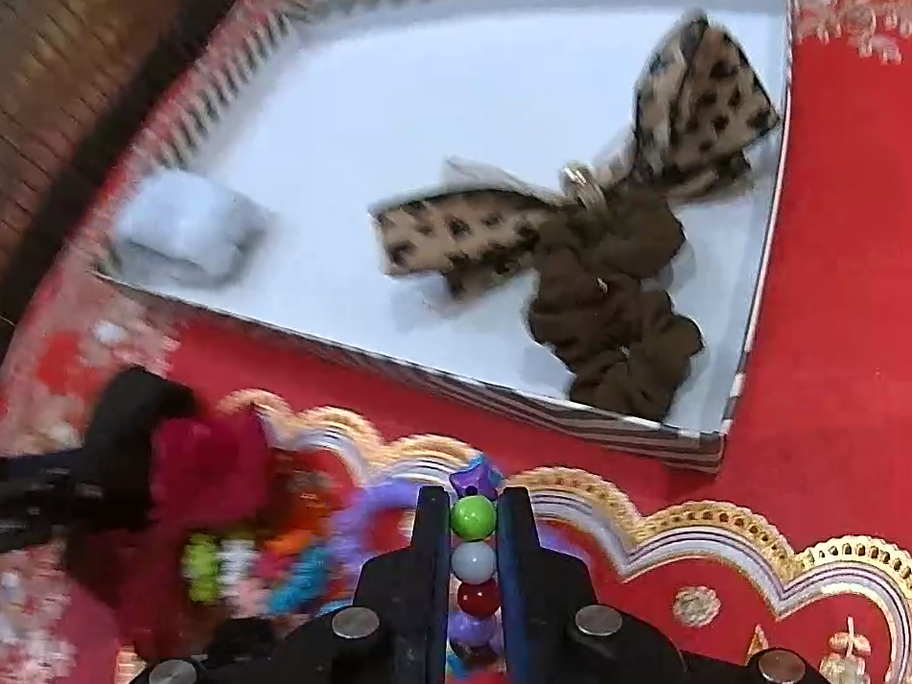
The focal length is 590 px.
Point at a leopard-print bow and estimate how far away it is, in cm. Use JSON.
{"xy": [701, 101], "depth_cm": 16.7}
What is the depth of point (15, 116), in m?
0.43
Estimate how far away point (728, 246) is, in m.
0.18
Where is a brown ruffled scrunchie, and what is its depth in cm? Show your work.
Location: (621, 339)
Edges: (527, 324), (669, 299)
Size in pixels = √((669 - 527)² + (324 - 299)²) = 144 px
Real size ≈ 4.2 cm
Depth = focal length · real size / size in pixels = 590 · 4.2 / 144 = 17.2 cm
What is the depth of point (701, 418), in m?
0.16
